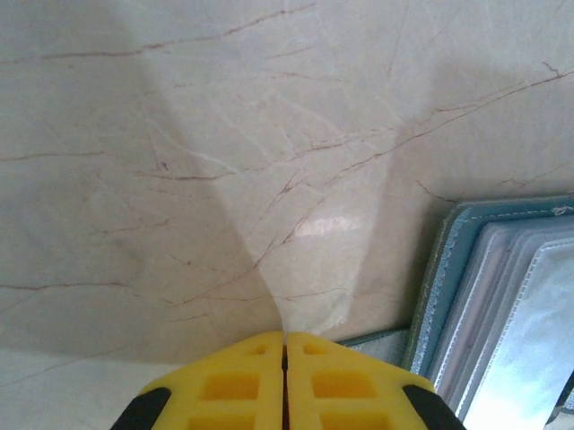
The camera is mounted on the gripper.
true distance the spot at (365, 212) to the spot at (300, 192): 1.9 cm
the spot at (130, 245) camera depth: 6.8 cm
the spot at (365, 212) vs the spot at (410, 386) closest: the spot at (410, 386)
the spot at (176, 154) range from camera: 6.4 cm
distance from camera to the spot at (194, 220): 7.1 cm
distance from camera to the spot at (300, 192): 7.6 cm
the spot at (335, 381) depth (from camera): 7.1 cm
